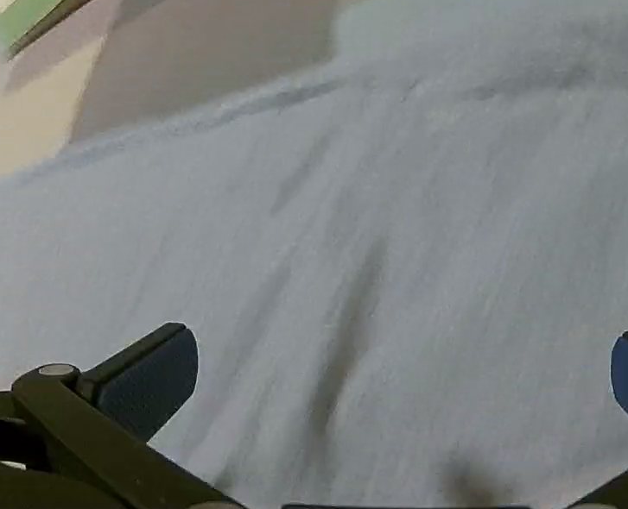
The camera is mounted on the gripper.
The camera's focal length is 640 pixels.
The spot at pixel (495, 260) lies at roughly 23.9 centimeters from the camera.
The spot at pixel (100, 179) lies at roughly 42.2 centimeters from the camera.
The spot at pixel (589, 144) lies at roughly 23.8 centimeters from the camera.
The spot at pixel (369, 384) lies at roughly 23.8 centimeters from the camera.
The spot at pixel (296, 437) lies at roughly 23.5 centimeters from the camera.
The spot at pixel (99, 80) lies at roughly 49.7 centimeters from the camera.
